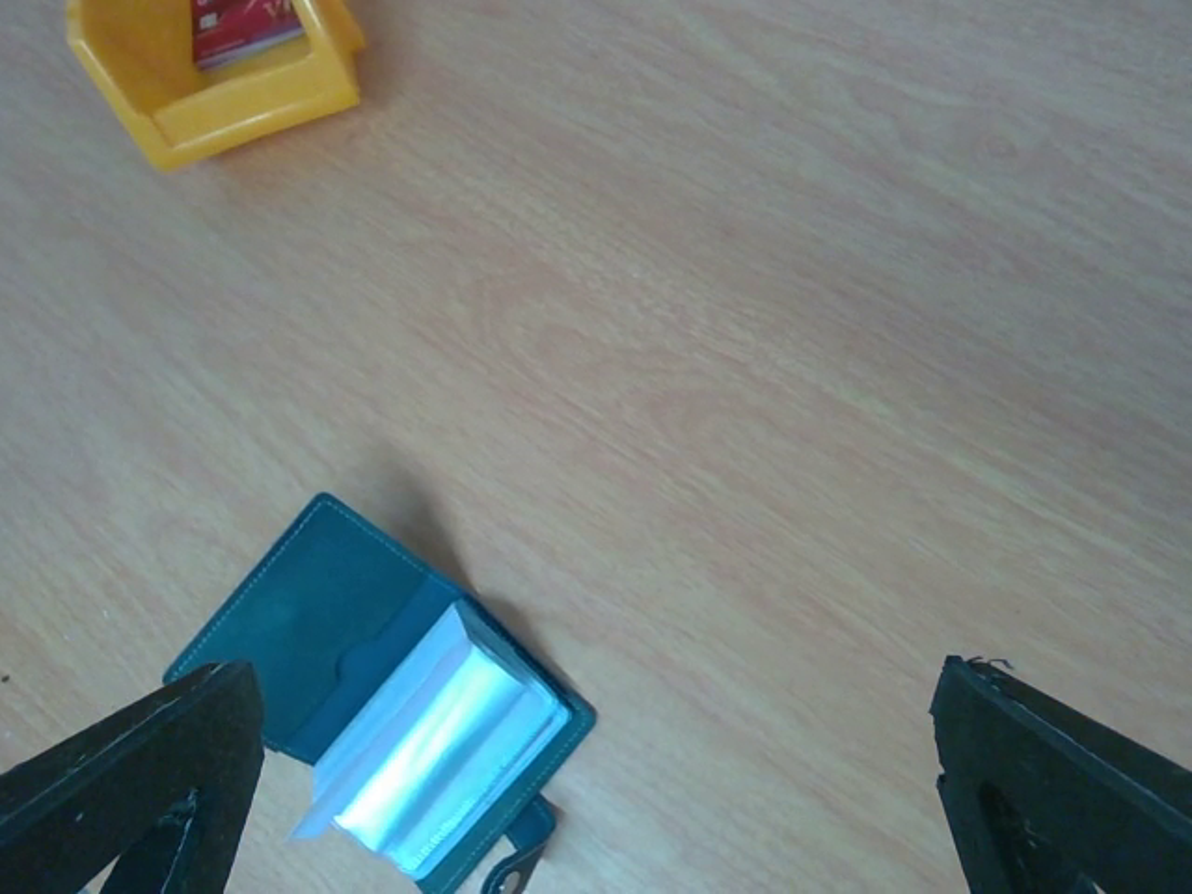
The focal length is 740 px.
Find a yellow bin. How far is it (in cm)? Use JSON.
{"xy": [183, 112], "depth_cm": 37.0}
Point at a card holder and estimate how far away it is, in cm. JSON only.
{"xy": [338, 604], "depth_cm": 31.1}
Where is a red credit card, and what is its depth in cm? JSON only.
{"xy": [233, 28], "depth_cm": 42.4}
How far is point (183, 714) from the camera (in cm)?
7.8
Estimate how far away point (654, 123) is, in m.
0.363
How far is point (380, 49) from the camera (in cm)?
40.7
